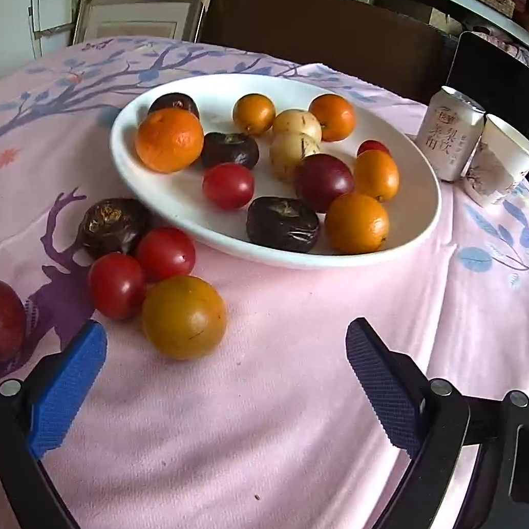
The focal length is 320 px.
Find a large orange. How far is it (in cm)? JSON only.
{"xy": [169, 140], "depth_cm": 19.2}
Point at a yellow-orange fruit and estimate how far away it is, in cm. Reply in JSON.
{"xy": [185, 317], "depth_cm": 12.2}
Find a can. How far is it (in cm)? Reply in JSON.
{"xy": [448, 132], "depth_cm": 24.1}
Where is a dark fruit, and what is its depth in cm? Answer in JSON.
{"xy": [115, 227], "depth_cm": 16.3}
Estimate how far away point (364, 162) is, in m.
0.211
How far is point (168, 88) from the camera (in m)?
0.273
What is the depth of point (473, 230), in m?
0.218
